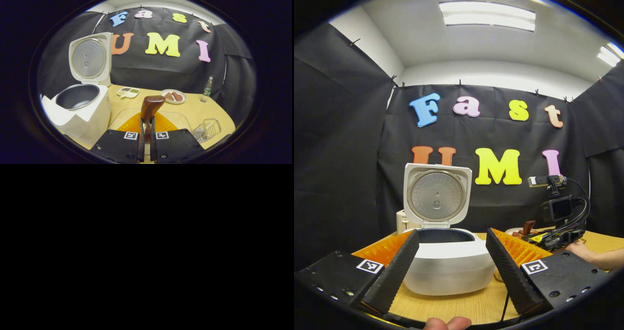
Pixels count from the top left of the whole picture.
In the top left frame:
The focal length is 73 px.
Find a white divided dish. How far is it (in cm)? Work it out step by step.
Position in the image: (127, 92)
Endpoints: (116, 91), (138, 93)
Size in the image = √((138 - 116)² + (93 - 91)²) = 22 px
Real size ≈ 17.8 cm
Distance from the camera = focal length · real size / size in the image = 73 · 17.8 / 22 = 59.1 cm
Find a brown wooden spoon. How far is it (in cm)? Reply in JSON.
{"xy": [151, 105], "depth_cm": 8.9}
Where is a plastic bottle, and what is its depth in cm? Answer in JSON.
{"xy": [207, 89], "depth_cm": 40.1}
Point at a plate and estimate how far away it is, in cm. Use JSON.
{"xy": [181, 100], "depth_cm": 47.9}
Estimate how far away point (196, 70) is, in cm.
64.4
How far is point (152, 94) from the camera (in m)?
0.576
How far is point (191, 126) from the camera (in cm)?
23.2
